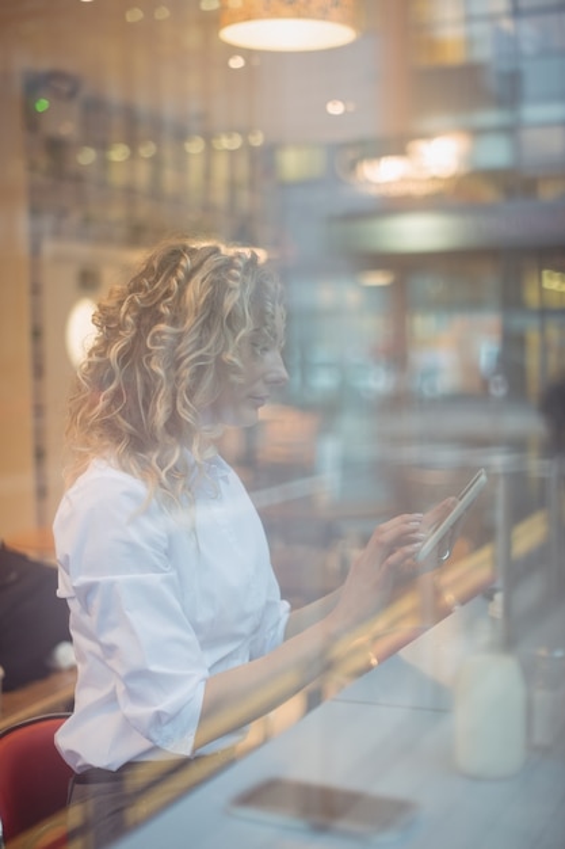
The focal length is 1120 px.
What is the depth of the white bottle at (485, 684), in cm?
119.4
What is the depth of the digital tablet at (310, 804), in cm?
104.2
